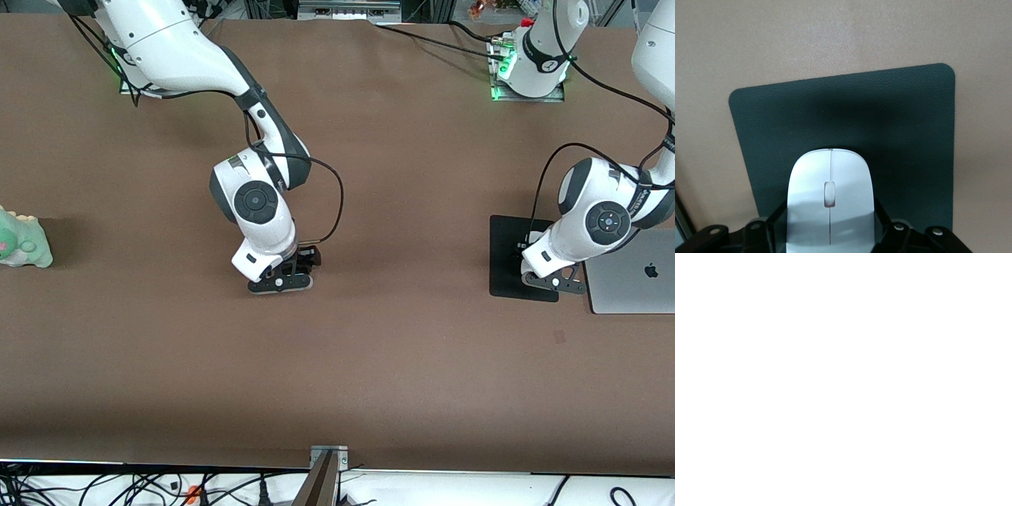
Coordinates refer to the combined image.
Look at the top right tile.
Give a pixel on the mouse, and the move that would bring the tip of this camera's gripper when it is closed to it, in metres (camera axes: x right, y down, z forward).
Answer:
[831,203], offset (0.001, -0.013, -0.030)

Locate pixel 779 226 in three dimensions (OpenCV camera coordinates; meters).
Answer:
(-0.040, 0.060, 0.124)

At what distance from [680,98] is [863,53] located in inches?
5.26

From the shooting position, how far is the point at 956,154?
15.1cm

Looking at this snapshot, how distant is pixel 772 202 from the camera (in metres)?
0.167

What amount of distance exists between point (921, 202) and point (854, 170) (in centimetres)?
6.6

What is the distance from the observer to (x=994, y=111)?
0.462 feet

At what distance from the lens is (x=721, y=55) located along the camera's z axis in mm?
136

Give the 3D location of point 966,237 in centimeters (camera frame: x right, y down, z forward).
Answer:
(10.3, 9.2, 17.1)

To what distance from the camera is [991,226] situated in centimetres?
16.7

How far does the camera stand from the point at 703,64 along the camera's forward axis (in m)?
0.138

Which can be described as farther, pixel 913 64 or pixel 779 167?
pixel 779 167

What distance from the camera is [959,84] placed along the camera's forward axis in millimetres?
137

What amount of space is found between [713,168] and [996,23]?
0.223 metres

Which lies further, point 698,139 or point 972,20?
point 698,139

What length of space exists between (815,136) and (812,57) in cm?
5.5

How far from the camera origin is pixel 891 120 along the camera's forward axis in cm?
14.5

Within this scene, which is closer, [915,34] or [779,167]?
[915,34]
